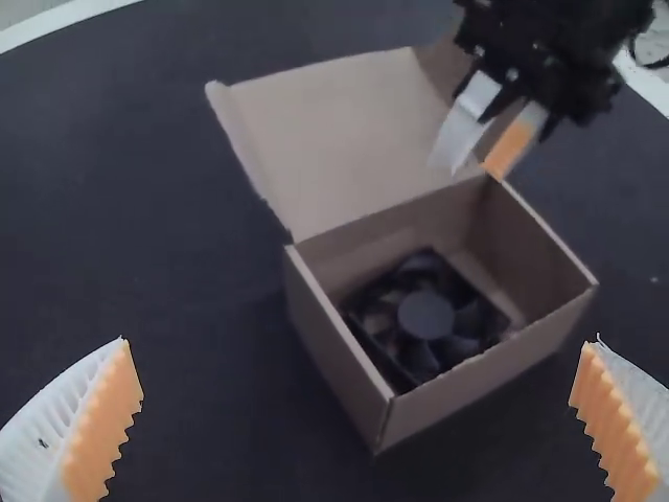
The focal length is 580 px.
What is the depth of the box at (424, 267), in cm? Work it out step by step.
Real size: about 27.2 cm
Opposite edges: (307, 67), (494, 387)
Apparent size = sqrt((494 - 307)^2 + (387 - 67)^2) = 371 px
Depth = focal length * real size / apparent size = 580 * 27.2 / 371 = 42.5 cm
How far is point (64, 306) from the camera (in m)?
0.423
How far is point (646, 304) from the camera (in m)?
0.474
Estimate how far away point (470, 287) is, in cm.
43.4
